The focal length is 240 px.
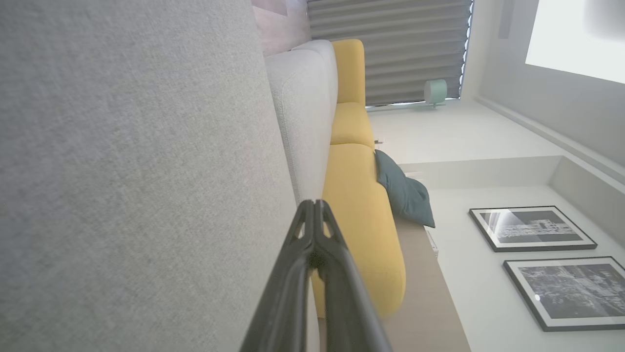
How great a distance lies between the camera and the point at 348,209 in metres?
1.06

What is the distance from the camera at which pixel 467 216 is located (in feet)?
5.82

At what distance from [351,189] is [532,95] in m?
2.59

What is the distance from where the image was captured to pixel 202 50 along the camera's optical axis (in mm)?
201

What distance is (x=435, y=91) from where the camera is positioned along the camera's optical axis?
290.6cm

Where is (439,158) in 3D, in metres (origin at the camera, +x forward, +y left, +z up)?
(2.005, -1.074, 0.239)

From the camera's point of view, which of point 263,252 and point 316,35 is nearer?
point 263,252

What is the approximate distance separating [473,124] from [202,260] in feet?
10.20

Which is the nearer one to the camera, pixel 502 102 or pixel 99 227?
pixel 99 227

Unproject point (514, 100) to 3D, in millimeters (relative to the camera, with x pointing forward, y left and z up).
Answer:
(2642, -2323, 991)

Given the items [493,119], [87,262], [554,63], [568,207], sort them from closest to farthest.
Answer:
[87,262] → [568,207] → [554,63] → [493,119]

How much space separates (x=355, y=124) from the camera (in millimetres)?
1992

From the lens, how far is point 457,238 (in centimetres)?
160.7

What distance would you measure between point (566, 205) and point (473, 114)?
151.0cm

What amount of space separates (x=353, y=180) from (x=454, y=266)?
2.760ft

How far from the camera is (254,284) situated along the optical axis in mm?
266

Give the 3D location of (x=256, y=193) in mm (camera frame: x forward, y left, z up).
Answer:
(282, 66, -8)

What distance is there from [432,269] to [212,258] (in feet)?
3.69

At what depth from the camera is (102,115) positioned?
11.8 cm

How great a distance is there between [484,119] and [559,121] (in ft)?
2.22

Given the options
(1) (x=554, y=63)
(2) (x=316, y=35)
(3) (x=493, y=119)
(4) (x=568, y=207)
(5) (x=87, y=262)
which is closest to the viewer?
(5) (x=87, y=262)

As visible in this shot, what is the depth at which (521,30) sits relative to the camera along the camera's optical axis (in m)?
2.45

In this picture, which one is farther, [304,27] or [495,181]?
[304,27]
